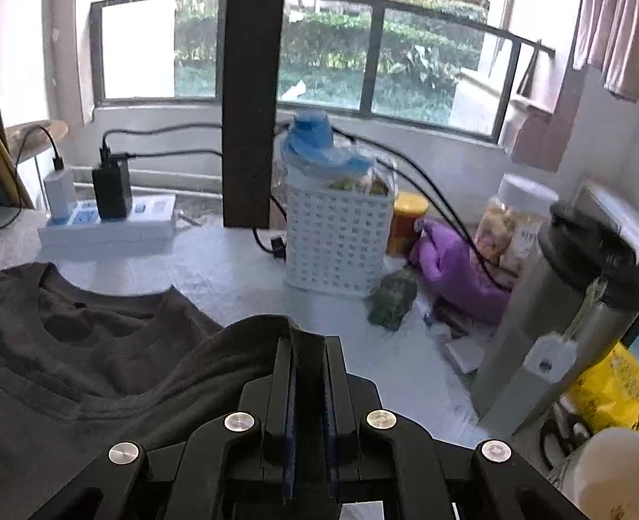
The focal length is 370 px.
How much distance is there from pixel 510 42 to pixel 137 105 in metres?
2.061

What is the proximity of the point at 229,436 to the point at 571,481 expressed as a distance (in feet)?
0.640

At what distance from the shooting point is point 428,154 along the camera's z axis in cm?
191.9

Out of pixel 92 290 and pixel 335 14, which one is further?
pixel 335 14

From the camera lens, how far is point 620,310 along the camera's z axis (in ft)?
0.487

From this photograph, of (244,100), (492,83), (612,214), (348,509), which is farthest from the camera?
(492,83)

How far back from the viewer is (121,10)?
140.7cm

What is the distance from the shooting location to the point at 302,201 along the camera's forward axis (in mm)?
314

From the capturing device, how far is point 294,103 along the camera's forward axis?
1.825 meters

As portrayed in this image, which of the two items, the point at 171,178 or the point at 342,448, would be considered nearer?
the point at 342,448

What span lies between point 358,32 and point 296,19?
318mm

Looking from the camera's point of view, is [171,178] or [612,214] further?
[171,178]

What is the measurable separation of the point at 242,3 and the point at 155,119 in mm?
1686

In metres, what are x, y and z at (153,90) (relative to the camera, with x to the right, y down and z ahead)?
(-0.908, -0.936, 1.728)

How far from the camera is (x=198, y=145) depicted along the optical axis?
1.813m

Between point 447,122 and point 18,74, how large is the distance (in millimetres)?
2269

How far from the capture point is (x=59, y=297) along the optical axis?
30.1 centimetres

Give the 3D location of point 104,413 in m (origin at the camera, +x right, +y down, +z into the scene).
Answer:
(-0.153, 0.111, 0.215)

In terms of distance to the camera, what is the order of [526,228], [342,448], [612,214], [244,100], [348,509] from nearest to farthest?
[342,448] < [348,509] < [526,228] < [244,100] < [612,214]

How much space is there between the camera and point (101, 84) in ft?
5.368

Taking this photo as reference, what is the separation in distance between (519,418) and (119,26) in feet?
7.232

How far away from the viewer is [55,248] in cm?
37.6

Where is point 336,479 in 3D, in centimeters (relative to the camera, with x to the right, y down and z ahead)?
(0.4, 4.4, 6.4)
